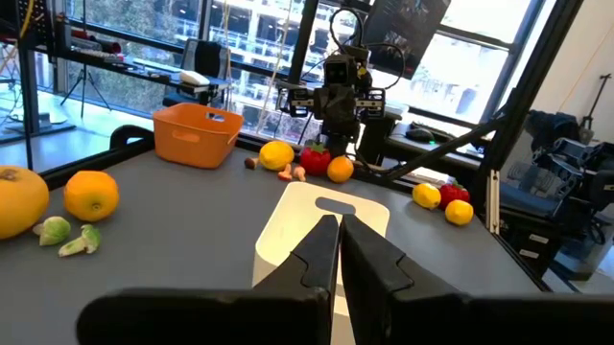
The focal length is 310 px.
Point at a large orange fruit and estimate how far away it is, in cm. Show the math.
Pixel: (24, 191)
Edges: (24, 169), (24, 230)
Size in the image = 230 - 169 = 61 px
Physical size: about 6.3 cm
Depth = focal length * physical size / size in the image = 310 * 6.3 / 61 = 32.0 cm
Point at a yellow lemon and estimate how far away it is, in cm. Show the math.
Pixel: (425, 195)
Edges: (413, 189), (439, 202)
Size in the image = sqrt((439 - 413)^2 + (202 - 189)^2) = 29 px
Physical size: about 6.0 cm
Depth = focal length * physical size / size in the image = 310 * 6.0 / 29 = 64.1 cm
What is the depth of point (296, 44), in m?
1.117
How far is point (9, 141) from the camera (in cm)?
222.4
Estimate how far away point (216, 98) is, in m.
2.304
